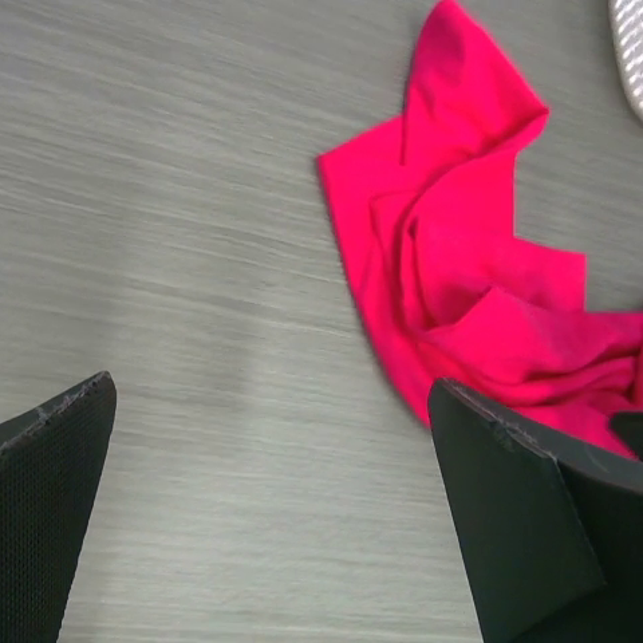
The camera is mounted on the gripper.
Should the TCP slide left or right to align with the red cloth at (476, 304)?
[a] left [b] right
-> [b]
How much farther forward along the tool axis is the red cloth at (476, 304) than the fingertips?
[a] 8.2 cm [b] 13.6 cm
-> [b]
